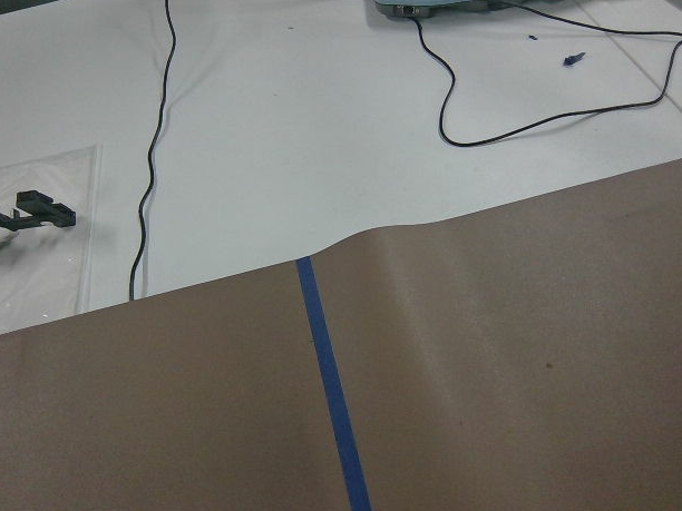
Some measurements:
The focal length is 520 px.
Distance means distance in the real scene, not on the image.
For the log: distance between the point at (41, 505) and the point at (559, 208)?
Approx. 36 centimeters
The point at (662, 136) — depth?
Approx. 52 centimeters
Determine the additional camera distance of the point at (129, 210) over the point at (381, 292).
Approx. 21 centimeters
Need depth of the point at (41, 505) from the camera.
Approx. 28 centimeters
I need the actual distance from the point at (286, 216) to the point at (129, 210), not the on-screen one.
Approx. 17 centimeters
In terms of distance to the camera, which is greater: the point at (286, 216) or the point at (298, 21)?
The point at (298, 21)
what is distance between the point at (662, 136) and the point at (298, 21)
Approx. 47 centimeters
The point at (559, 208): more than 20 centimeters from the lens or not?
Yes
